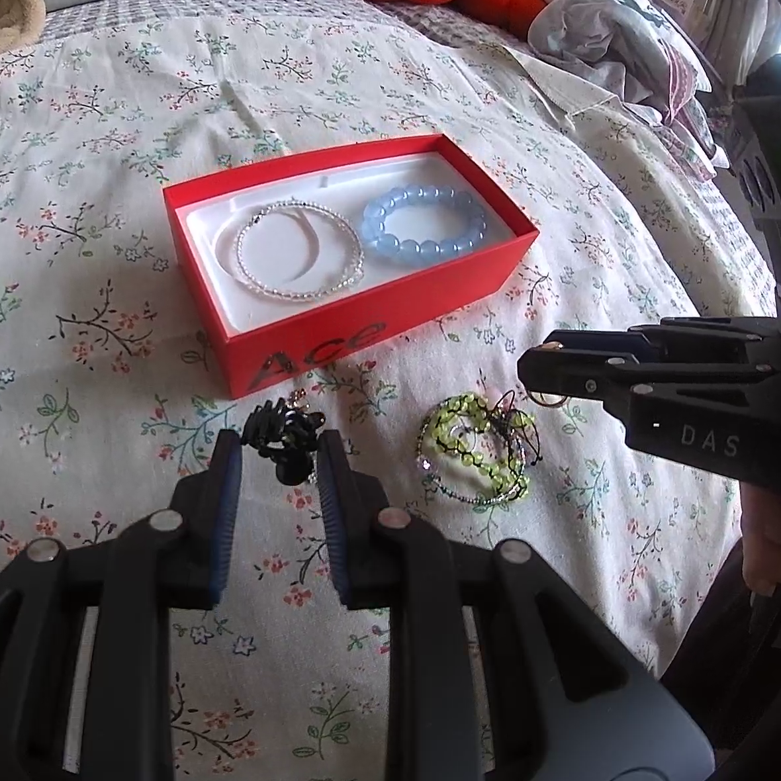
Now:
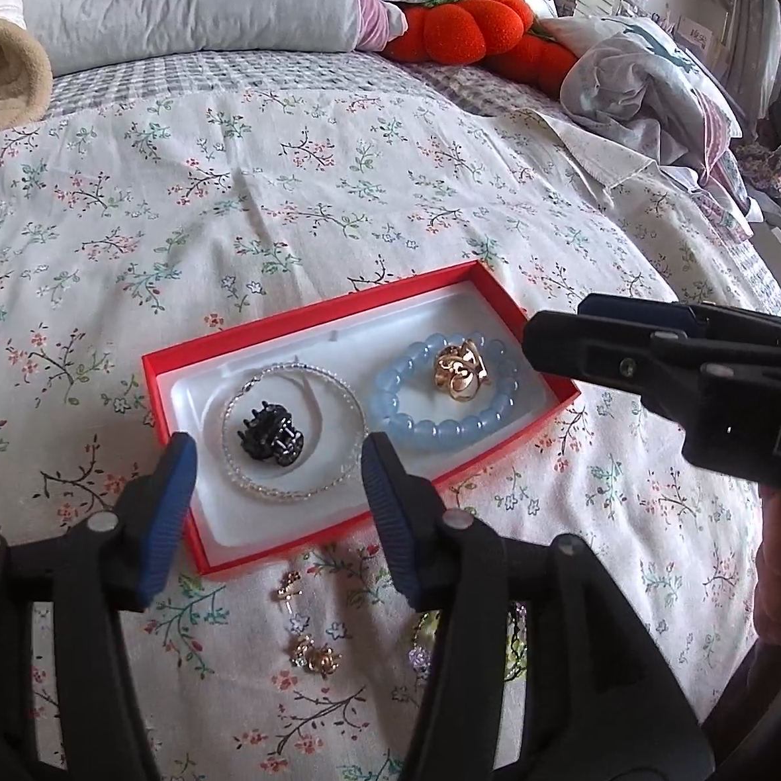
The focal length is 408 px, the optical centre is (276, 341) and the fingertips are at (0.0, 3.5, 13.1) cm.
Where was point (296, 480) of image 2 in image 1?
[303, 284]
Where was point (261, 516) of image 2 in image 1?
[274, 311]
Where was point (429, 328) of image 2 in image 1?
[407, 180]
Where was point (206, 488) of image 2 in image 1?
[222, 294]
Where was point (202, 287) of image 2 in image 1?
[201, 163]
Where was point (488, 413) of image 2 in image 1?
[462, 240]
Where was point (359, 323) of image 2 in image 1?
[347, 173]
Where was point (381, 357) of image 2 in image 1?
[368, 197]
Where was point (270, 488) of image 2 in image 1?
[283, 290]
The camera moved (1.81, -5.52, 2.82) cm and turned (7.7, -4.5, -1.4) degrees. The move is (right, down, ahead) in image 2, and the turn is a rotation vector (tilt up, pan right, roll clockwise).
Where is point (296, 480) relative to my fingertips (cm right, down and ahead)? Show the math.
Same point in image 1: (303, 284)
Lens distortion: small
Corrected for the turn = (303, 284) rotated by (-7.7, 4.5, 1.4) degrees = (336, 340)
Shift in y = 340 - 480 = -140 px
Pixels from centre = 340 - 341 = -1 px
Depth = (focal length * move down - pixels from centre * move ahead) / shift = (408 * (-5.52) - (-1) * 2.82) / (-140) = (-2252.16 - (-2.82)) / (-140) = -2249.34 / (-140) = 16.1 cm
Right of the camera ≈ 0.8 cm
Down from the camera ≈ 5.7 cm
Offset = (right, down, depth) - fingertips = (0.8, 5.7, 16.1) - (0.0, 3.5, 13.1) = (0.8, 2.2, 3.0) cm
Between the fingers? no
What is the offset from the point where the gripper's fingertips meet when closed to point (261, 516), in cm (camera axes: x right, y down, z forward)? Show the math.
Same point in image 1: (274, 311)
Lens distortion: small
Corrected for the turn = (274, 311) rotated by (-7.7, 4.5, 1.4) degrees = (306, 366)
Shift in y = 366 - 516 = -150 px
Pixels from centre = 366 - 341 = 25 px
Depth = (focal length * move down - pixels from centre * move ahead) / shift = (408 * (-5.52) - 25 * 2.82) / (-150) = (-2252.16 - 70.5) / (-150) = -2322.66 / (-150) = 15.5 cm
Right of the camera ≈ -0.6 cm
Down from the camera ≈ 7.1 cm
Offset = (right, down, depth) - fingertips = (-0.6, 7.1, 15.5) - (0.0, 3.5, 13.1) = (-0.6, 3.6, 2.4) cm
Between the fingers? no
